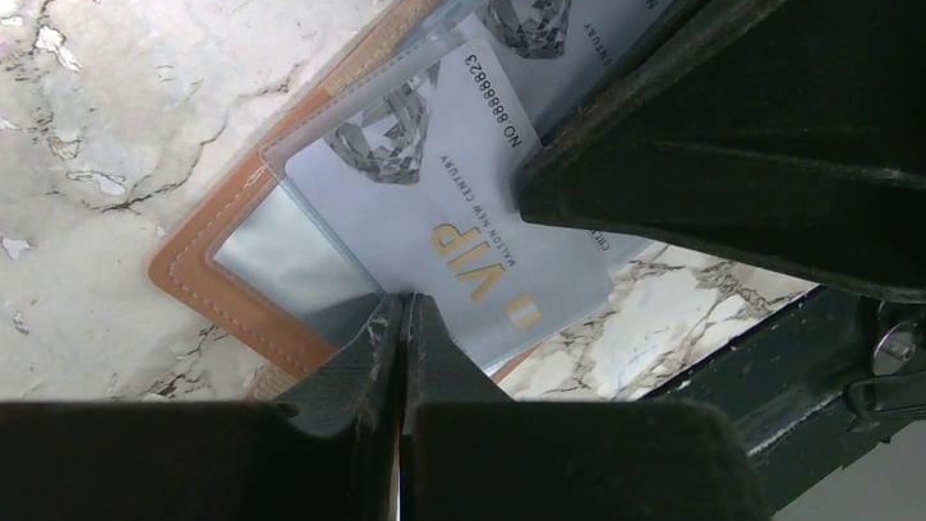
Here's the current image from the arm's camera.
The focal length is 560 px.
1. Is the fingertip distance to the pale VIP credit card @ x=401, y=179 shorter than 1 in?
Nope.
